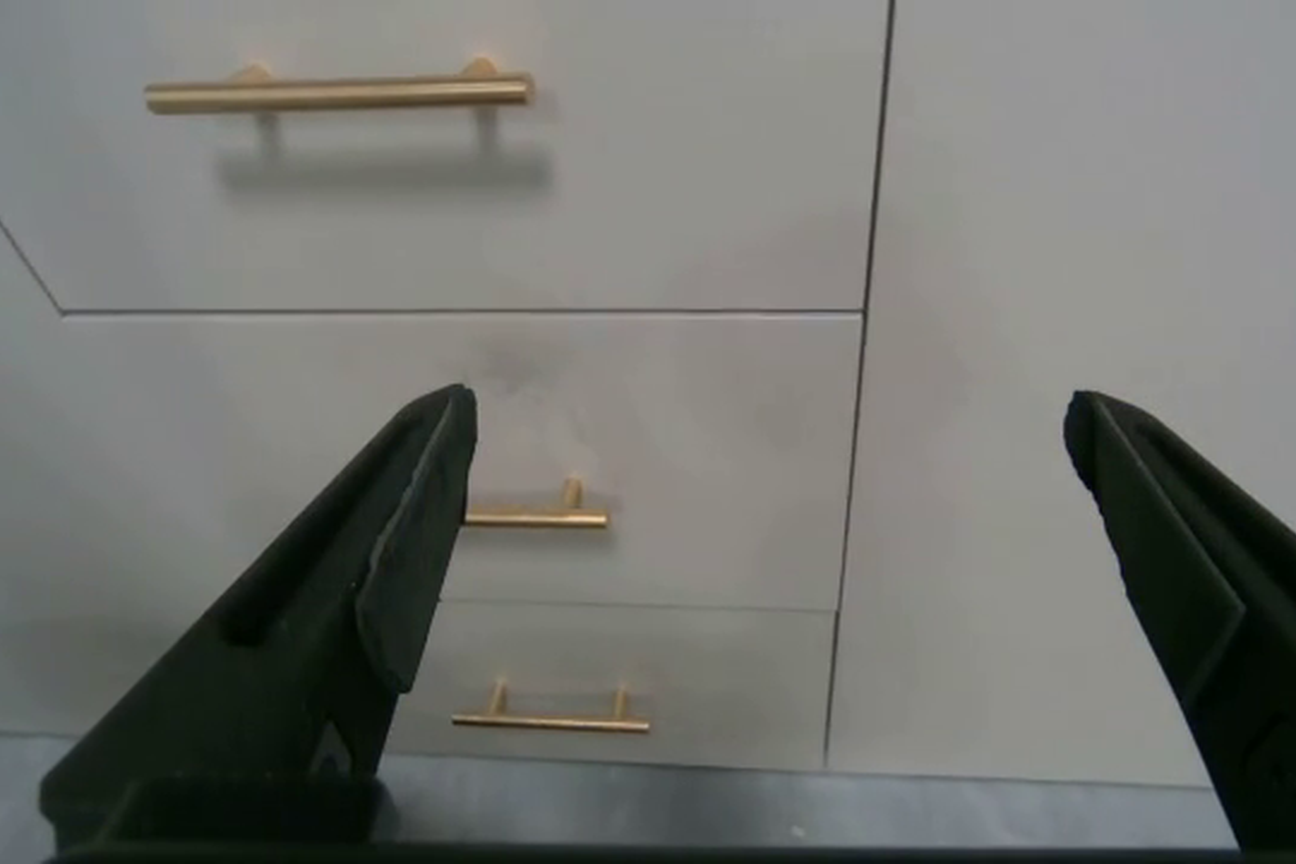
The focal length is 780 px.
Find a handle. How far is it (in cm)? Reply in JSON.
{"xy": [250, 94], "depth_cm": 29.5}
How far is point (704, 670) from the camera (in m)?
0.610
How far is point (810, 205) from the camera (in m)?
0.341
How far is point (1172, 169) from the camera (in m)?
0.320
